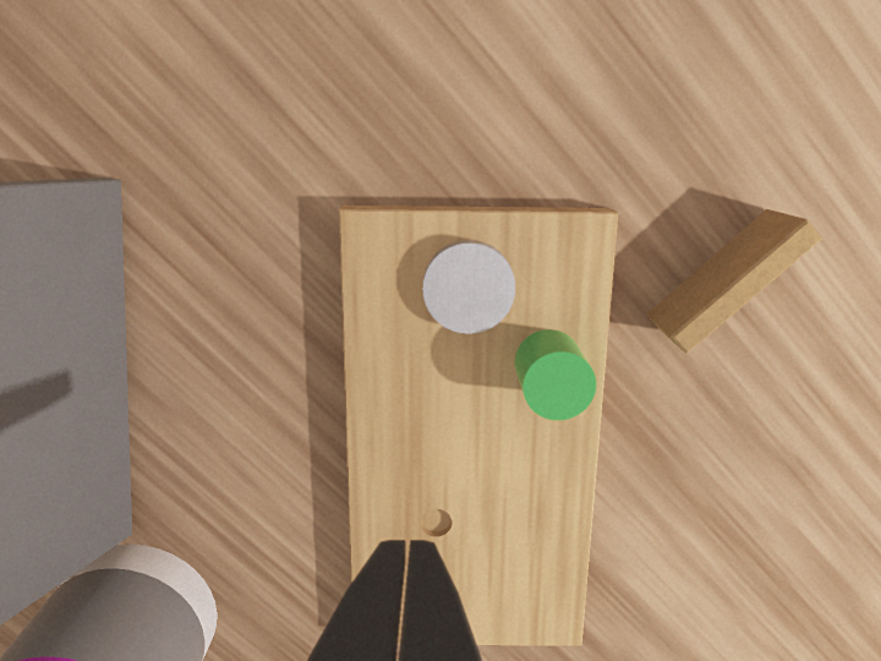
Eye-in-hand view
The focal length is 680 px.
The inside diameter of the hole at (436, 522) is 1.1 cm.
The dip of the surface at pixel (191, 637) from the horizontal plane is 90°.
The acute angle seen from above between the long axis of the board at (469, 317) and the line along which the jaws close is 90°.
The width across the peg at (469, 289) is 2.9 cm.
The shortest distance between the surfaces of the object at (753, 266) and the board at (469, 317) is 1.5 cm.
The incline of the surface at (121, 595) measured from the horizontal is 90°.
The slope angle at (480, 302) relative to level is 0°.
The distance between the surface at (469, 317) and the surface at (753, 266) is 8.6 cm.
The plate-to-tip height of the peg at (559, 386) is 2.3 cm.
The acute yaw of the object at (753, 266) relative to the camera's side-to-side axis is 44°.
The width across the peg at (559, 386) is 2.2 cm.
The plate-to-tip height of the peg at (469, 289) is 0.7 cm.
